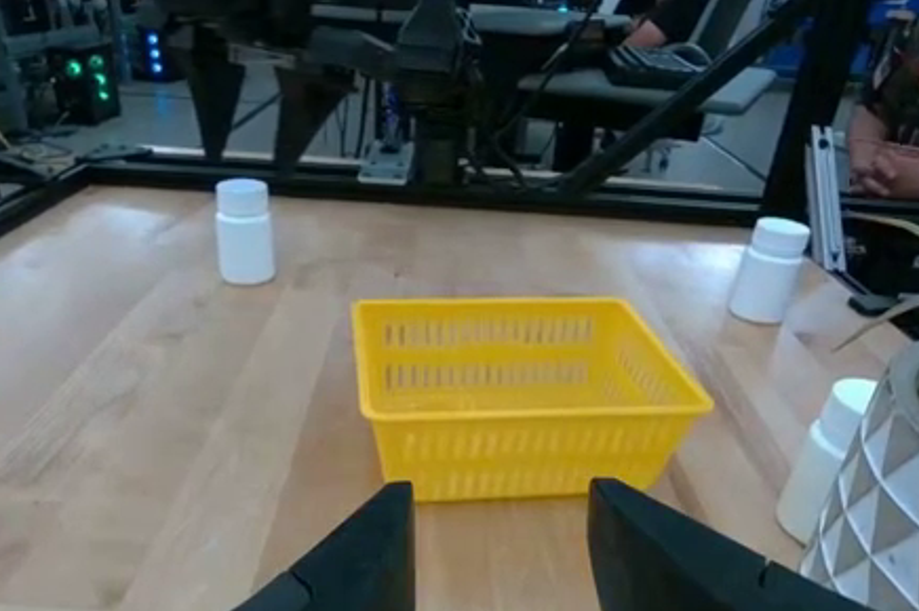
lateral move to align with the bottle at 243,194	left 14.7 centimetres
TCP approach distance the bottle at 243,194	40.5 centimetres
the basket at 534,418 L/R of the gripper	right
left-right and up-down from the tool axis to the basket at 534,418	right 3.2 centimetres and down 5.7 centimetres
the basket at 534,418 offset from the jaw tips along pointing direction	17.0 centimetres
